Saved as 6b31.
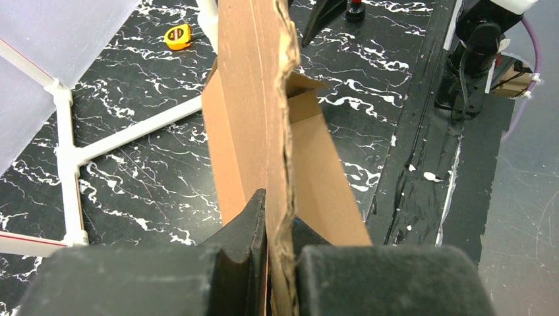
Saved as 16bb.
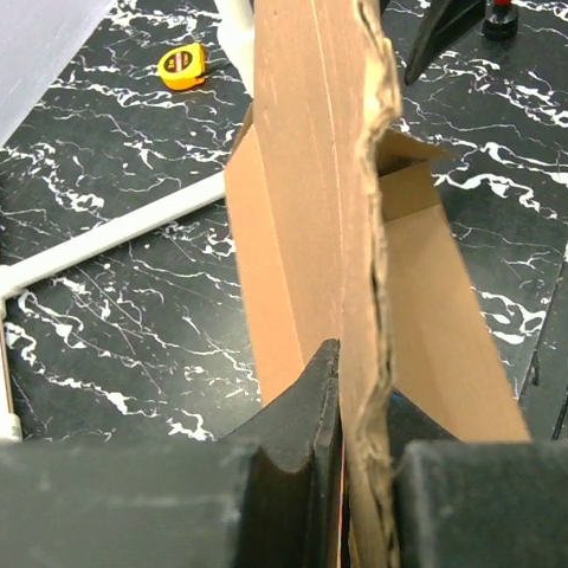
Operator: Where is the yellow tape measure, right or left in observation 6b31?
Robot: left
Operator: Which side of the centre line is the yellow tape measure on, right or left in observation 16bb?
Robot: left
